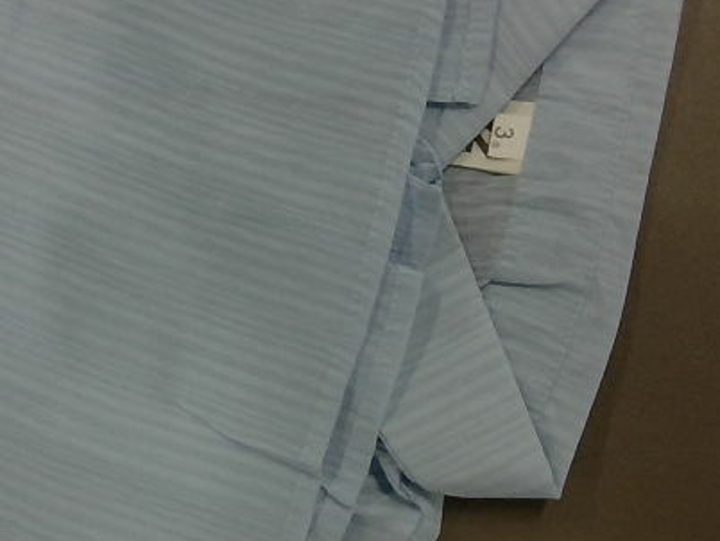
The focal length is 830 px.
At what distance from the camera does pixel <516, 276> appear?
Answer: 27.6 centimeters.
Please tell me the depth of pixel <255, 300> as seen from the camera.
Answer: 27.9 centimeters.
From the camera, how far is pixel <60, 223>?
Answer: 28.6 centimeters.
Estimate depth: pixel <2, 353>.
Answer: 28.1 centimeters.
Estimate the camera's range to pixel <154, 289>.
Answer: 28.2 centimeters.
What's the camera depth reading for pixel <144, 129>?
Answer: 28.7 centimeters.
